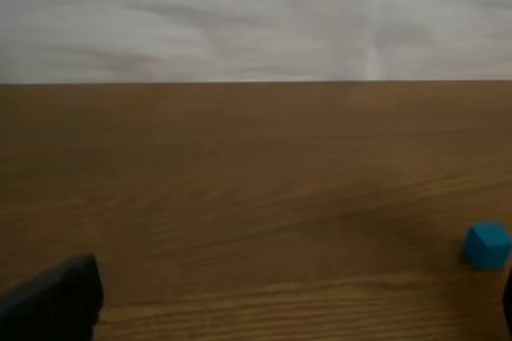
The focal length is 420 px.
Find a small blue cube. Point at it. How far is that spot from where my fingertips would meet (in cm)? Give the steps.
Where the fingertips would meet: pixel (298, 284), depth ≈ 9.6 cm
Small blue cube: pixel (488, 245), depth ≈ 33.5 cm
Ahead = object depth - fingertip depth = 33.5 - 9.6 = 23.9 cm
Right of the fingertips ≈ 15.2 cm
Down from the fingertips ≈ 5.7 cm
Straight-line distance = √(ahead² + right² + down²) = √(23.9² + 15.2² + 5.7²) = 28.9 cm
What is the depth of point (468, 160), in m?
0.490
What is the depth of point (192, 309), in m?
0.291
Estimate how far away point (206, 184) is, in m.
0.414
